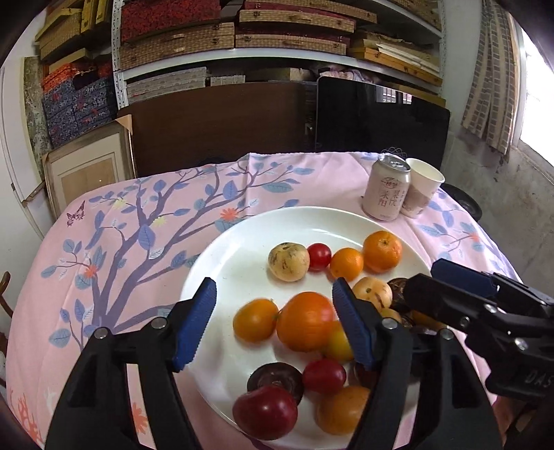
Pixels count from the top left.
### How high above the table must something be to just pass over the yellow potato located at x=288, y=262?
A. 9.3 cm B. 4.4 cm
B. 4.4 cm

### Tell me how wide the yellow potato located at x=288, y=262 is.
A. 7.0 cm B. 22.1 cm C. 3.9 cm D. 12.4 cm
C. 3.9 cm

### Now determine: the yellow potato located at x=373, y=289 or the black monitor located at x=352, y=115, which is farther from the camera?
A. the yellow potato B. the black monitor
B. the black monitor

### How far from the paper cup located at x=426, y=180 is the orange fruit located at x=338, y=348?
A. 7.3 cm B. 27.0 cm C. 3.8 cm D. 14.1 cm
B. 27.0 cm

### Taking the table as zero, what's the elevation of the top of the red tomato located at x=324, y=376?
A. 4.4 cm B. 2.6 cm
A. 4.4 cm

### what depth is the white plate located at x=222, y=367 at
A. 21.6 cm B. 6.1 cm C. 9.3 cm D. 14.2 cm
D. 14.2 cm

